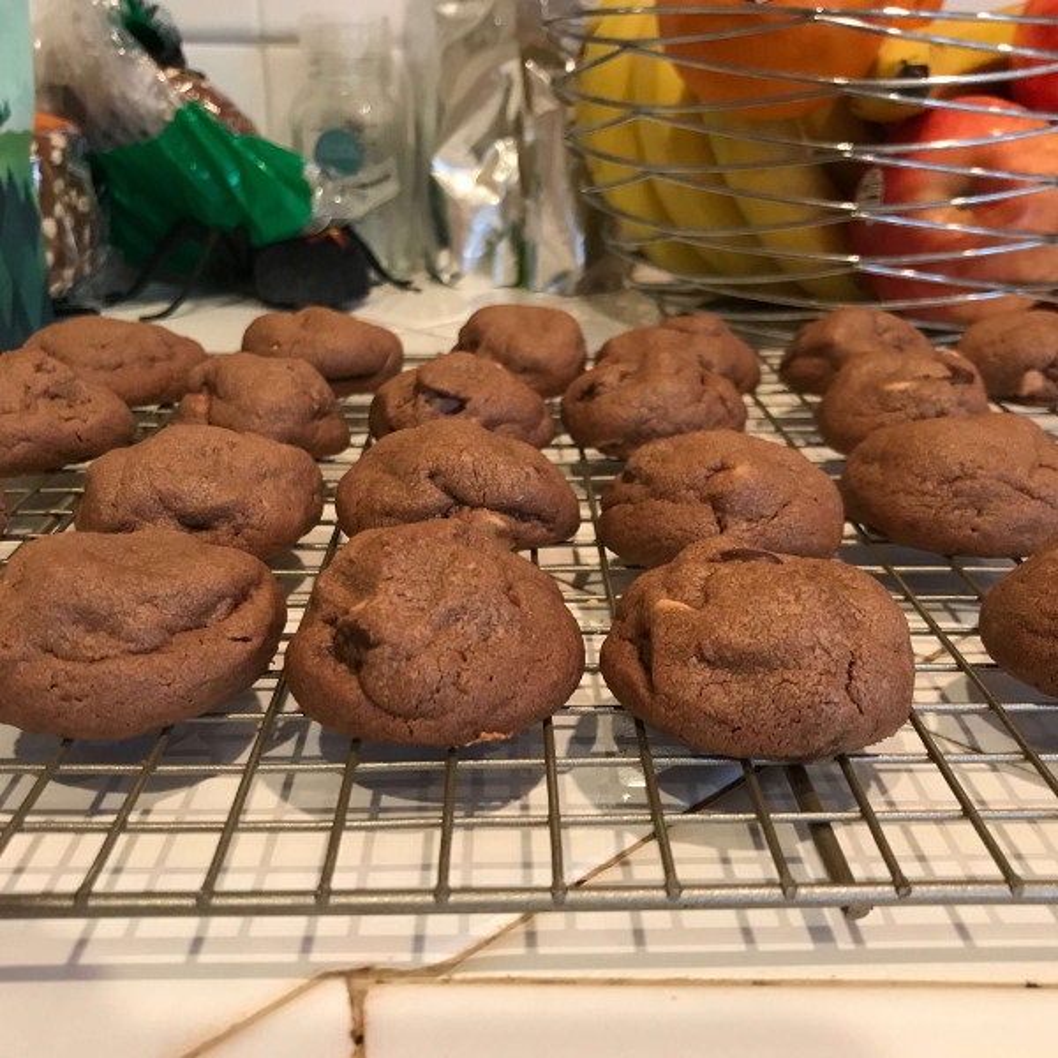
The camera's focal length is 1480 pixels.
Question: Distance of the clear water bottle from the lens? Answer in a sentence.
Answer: The camera is 857 mm from the clear water bottle.

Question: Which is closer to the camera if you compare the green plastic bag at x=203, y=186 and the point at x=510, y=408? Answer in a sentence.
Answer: The point at x=510, y=408 is nearer.

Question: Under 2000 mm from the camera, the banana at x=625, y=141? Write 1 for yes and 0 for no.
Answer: 1

